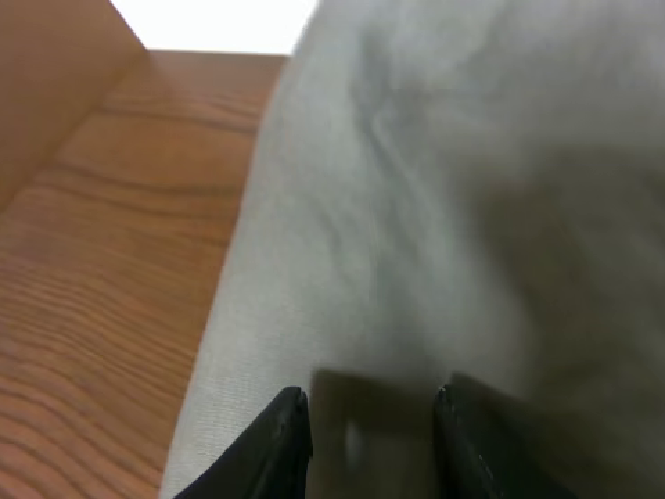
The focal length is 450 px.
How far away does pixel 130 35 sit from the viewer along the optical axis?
1.280 ft

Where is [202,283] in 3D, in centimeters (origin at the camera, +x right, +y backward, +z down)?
(-7.1, -25.8, 1.9)

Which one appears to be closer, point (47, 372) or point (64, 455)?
point (64, 455)

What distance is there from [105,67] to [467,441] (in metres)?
0.414

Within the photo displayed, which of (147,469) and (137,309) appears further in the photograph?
(137,309)

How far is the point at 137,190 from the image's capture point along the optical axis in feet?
1.054

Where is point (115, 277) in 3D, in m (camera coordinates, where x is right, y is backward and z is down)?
(-0.130, -0.283, 0.017)

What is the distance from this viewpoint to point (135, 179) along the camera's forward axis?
329 mm

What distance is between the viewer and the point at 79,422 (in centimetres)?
23.8

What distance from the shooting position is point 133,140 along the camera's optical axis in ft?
1.164

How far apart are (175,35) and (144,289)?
0.728ft

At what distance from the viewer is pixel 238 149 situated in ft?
1.016

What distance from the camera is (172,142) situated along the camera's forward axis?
338 millimetres

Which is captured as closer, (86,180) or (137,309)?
(137,309)

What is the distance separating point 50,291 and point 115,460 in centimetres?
13.0

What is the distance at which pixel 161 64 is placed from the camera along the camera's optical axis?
40.3 cm

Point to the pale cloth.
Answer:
(480, 180)

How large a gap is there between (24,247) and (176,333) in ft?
0.526
